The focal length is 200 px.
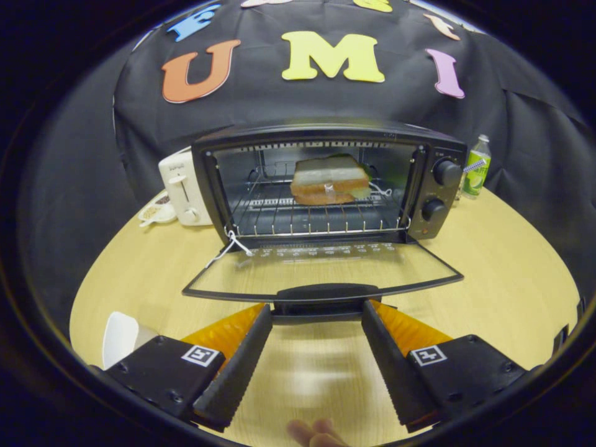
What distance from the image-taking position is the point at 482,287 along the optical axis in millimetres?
172

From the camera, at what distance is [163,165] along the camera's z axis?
0.899ft

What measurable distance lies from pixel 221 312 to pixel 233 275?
58 mm

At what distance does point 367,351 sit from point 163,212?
483 millimetres

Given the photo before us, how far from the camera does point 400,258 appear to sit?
24.5cm

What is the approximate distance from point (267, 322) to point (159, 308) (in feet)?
0.594

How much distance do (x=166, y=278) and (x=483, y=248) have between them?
50.7cm

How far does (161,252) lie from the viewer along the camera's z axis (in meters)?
0.294

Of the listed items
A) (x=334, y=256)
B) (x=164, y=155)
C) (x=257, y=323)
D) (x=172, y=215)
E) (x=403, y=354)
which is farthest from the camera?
(x=164, y=155)

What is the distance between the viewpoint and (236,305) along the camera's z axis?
0.683ft

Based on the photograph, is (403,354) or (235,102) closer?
(403,354)

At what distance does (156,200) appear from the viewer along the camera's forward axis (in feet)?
1.491

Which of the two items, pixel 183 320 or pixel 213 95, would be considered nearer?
pixel 183 320

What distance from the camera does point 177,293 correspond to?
0.222 meters

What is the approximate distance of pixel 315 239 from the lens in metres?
0.273

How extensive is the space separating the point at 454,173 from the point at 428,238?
12.1 centimetres

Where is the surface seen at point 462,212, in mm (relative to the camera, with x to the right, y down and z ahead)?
(351, -32, 332)

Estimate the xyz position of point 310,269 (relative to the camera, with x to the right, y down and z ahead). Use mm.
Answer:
(15, 65, 243)

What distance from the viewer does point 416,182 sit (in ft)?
0.657

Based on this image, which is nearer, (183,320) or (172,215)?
(183,320)

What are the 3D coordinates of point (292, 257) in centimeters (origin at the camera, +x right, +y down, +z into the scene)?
(-0.8, 5.1, 26.5)

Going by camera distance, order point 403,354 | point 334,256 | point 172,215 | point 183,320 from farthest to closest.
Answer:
point 172,215 > point 334,256 > point 183,320 > point 403,354
